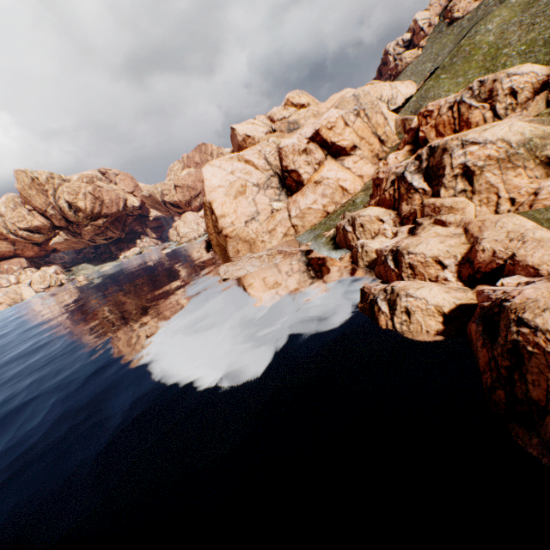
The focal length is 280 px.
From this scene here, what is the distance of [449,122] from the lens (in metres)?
45.1

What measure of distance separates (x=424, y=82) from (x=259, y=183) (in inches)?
2228

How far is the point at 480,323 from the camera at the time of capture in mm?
12102

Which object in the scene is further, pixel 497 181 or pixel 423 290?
pixel 497 181

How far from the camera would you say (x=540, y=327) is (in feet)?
30.9

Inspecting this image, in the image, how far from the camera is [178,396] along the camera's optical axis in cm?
1834

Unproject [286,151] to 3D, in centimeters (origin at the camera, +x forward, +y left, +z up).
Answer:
(5894, -249, 2643)

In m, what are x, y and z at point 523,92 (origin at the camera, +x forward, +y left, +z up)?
(38.69, -35.00, 25.69)

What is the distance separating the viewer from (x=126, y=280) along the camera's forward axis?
71.9 meters

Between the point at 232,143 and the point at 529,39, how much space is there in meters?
69.2

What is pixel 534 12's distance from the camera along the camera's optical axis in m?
62.1

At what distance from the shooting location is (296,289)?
29.0m

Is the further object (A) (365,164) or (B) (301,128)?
(B) (301,128)

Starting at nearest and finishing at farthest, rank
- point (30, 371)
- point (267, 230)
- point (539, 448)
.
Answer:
1. point (539, 448)
2. point (30, 371)
3. point (267, 230)

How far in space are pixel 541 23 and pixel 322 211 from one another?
6407cm

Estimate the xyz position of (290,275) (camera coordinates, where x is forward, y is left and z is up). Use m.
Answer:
(33.66, -1.95, -0.05)

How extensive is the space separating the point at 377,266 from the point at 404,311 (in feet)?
27.2

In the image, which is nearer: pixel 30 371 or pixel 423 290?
pixel 423 290

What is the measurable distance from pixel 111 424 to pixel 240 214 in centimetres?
4647

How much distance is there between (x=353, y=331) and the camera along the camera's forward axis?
1873 centimetres

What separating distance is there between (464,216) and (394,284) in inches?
362

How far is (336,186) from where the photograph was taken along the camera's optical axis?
53.2 metres

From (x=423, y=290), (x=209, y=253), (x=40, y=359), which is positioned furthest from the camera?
(x=209, y=253)
